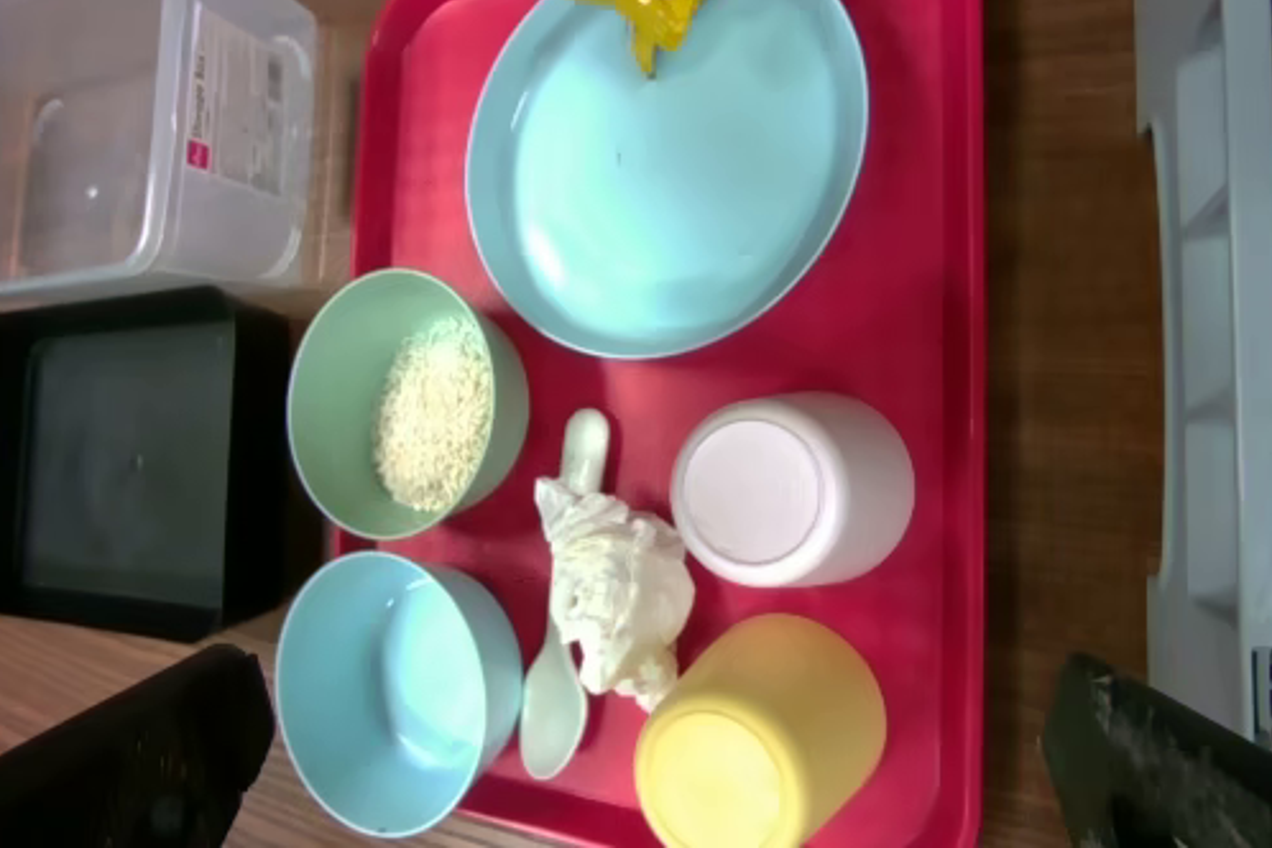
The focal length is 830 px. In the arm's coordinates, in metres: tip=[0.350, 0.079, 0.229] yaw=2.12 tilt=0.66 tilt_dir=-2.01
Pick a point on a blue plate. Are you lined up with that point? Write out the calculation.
Blue plate: at (660, 185)
Going straight down, the gripper lands at: (893, 546)
Gap right in the image ≈ -0.097 m
Gap up in the image ≈ 0.152 m
Image right, in the arm's axes = (cos(yaw), sin(yaw)) = (cos(2.12), sin(2.12)) = (-0.522, 0.853)
Image up, in the arm's axes = (-sin(yaw), cos(yaw)) = (-0.853, -0.522)
Move = gap right × image right + gap up × image up = -0.097 × (-0.522, 0.853) + 0.152 × (-0.853, -0.522) = (-0.079, -0.162) m
New position = tip + move = (0.350, 0.079) + (-0.079, -0.162) = (0.271, -0.083) m
Distance to move = √((-0.079)² + (-0.162)²) = 0.180 m
Lined up (within 0.02 m)? 0.180 ≥ 0.02, so no
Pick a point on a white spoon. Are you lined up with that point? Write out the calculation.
White spoon: at (550, 696)
Going straight down, the gripper lands at: (893, 546)
Gap right in the image ≈ -0.147 m
Gap up in the image ≈ -0.070 m
Image right, in the arm's axes = (cos(yaw), sin(yaw)) = (cos(2.12), sin(2.12)) = (-0.522, 0.853)
Image up, in the arm's axes = (-sin(yaw), cos(yaw)) = (-0.853, -0.522)
Move = gap right × image right + gap up × image up = -0.147 × (-0.522, 0.853) + (-0.070) × (-0.853, -0.522) = (0.136, -0.089) m
New position = tip + move = (0.350, 0.079) + (0.136, -0.089) = (0.486, -0.010) m
Distance to move = √(0.136² + (-0.089)²) = 0.163 m
Lined up (within 0.02 m)? 0.163 ≥ 0.02, so no
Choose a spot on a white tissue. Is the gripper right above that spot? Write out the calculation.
White tissue: at (619, 591)
Going straight down, the gripper lands at: (893, 546)
Gap right in the image ≈ -0.101 m
Gap up in the image ≈ -0.020 m
Image right, in the arm's axes = (cos(yaw), sin(yaw)) = (cos(2.12), sin(2.12)) = (-0.522, 0.853)
Image up, in the arm's axes = (-sin(yaw), cos(yaw)) = (-0.853, -0.522)
Move = gap right × image right + gap up × image up = -0.101 × (-0.522, 0.853) + (-0.020) × (-0.853, -0.522) = (0.070, -0.076) m
New position = tip + move = (0.350, 0.079) + (0.070, -0.076) = (0.420, 0.003) m
Distance to move = √(0.070² + (-0.076)²) = 0.103 m
Lined up (within 0.02 m)? 0.103 ≥ 0.02, so no
